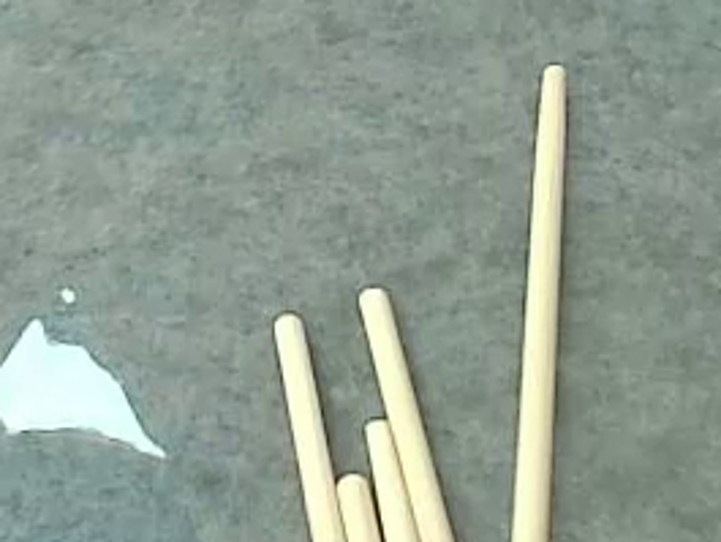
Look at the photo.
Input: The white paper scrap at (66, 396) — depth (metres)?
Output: 0.233
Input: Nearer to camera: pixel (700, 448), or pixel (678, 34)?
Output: pixel (700, 448)
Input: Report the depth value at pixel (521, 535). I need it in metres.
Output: 0.209
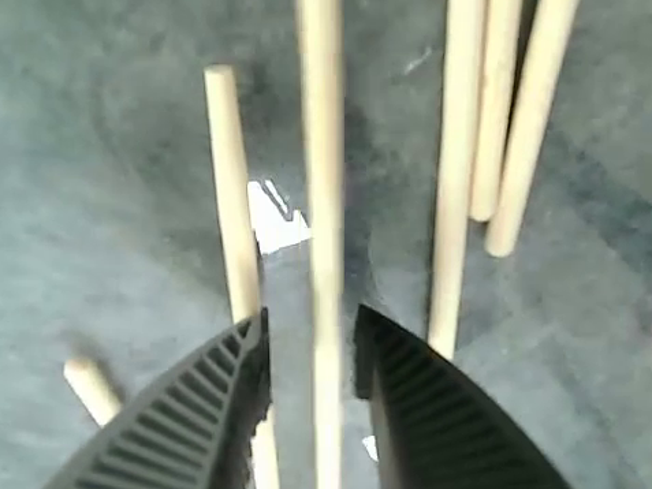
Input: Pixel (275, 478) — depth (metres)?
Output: 0.155
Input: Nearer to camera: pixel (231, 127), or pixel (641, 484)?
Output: pixel (231, 127)
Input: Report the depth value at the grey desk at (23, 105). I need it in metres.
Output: 0.099
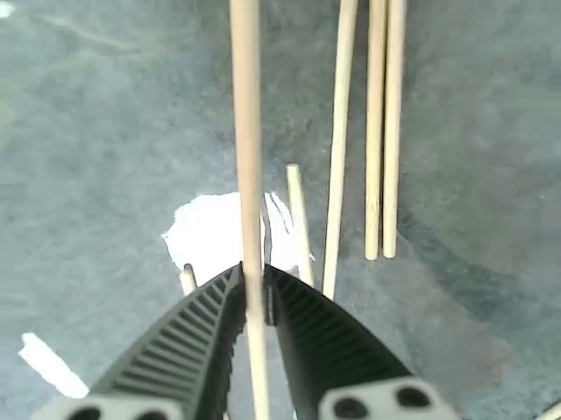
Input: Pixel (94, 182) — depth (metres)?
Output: 0.175
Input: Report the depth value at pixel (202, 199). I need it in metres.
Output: 0.179
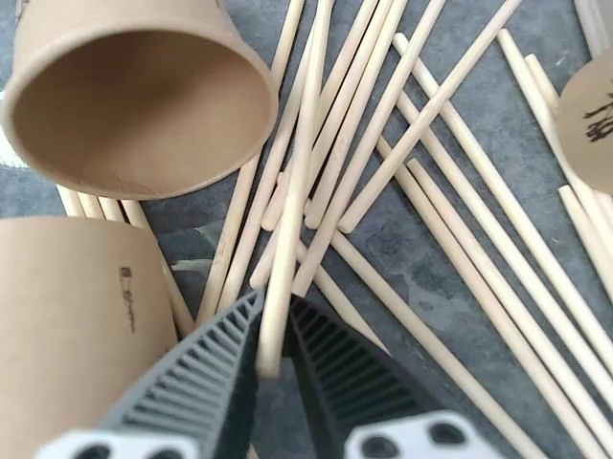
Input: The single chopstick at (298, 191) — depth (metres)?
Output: 0.119
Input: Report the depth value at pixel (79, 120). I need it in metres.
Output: 0.146
